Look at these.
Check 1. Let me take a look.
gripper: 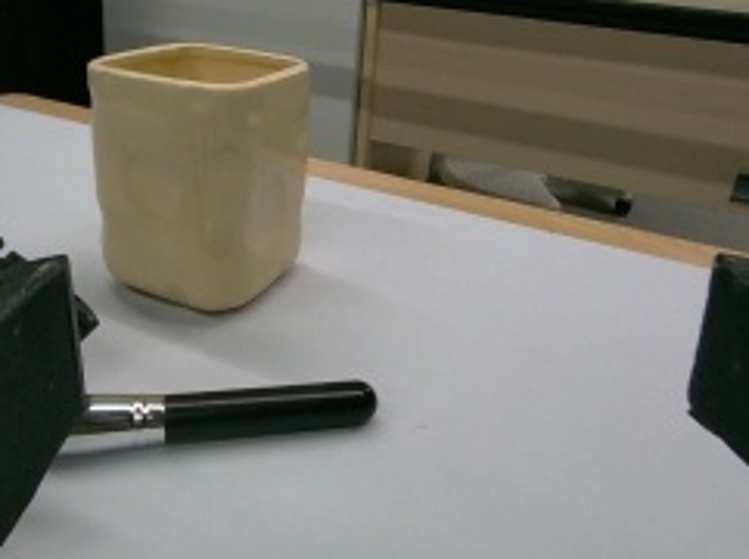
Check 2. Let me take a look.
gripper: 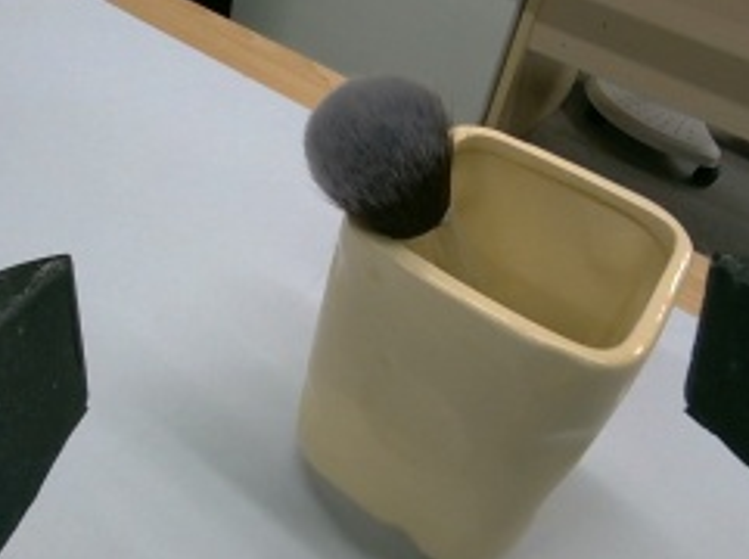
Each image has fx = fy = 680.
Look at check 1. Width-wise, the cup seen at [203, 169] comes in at 9.5 cm.
